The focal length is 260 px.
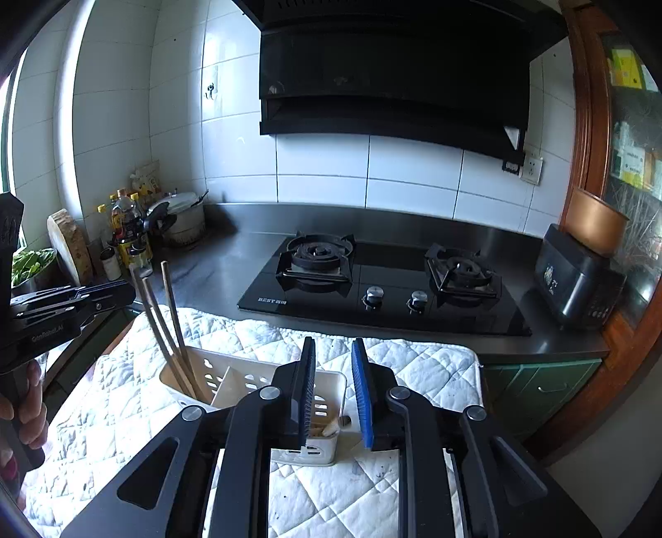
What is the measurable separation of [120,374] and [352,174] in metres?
0.872

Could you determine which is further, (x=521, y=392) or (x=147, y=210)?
(x=147, y=210)

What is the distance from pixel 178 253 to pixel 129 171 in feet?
1.559

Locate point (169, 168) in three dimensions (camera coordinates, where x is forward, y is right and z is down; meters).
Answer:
(0.891, -0.712, -0.504)

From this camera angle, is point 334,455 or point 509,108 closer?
point 334,455

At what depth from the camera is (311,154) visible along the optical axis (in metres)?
0.806

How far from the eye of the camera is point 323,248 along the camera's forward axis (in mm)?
736

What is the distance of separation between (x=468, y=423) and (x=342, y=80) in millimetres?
816

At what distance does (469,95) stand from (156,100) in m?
1.234

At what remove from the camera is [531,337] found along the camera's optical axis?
18.91 inches

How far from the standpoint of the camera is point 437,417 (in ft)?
0.220

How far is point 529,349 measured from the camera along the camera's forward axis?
45.1 centimetres

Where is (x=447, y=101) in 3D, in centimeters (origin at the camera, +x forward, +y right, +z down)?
(55.3, 34.9, -53.4)

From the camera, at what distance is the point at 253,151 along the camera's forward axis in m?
0.823

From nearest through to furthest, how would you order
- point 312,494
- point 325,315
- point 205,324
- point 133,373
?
point 312,494
point 133,373
point 205,324
point 325,315

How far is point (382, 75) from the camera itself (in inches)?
21.51

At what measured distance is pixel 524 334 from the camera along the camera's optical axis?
0.490 m
